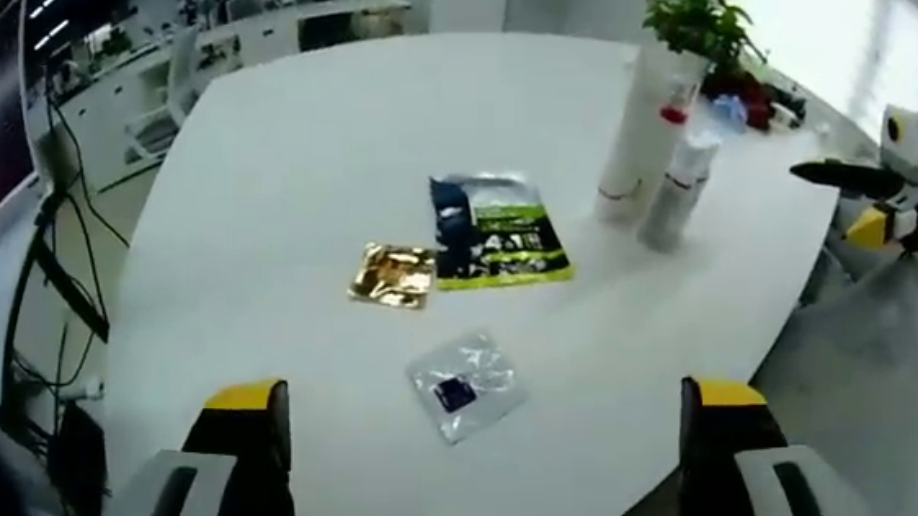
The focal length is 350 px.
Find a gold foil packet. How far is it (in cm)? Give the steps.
Pixel: (396, 275)
Edge pixels: (359, 271), (432, 280)
Size in the image = sqrt((432 - 359)^2 + (280 - 271)^2) = 74 px
Real size ≈ 6.3 cm
Distance = focal length * real size / size in the image = 350 * 6.3 / 74 = 29.8 cm
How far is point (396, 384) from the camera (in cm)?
21.4
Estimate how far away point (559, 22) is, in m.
2.633
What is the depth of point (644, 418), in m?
0.200
